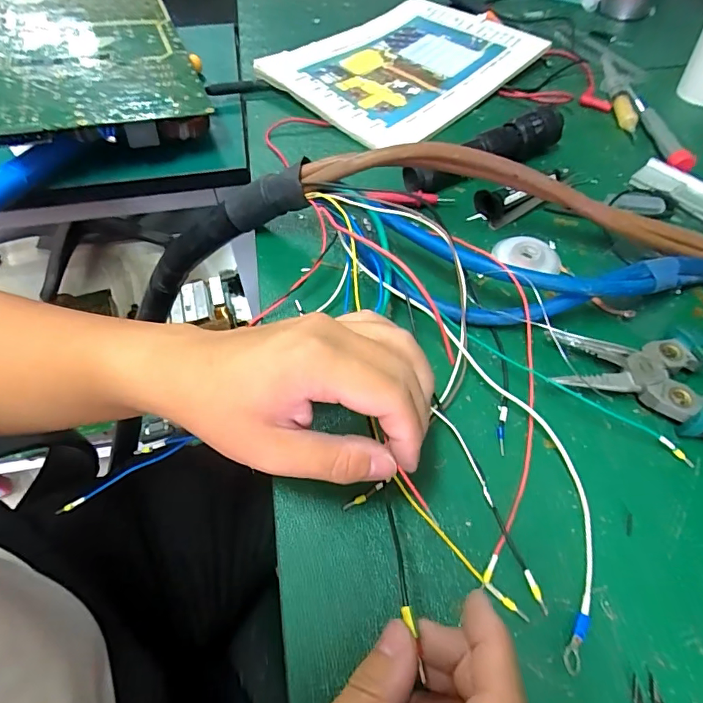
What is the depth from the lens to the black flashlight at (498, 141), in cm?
42.6
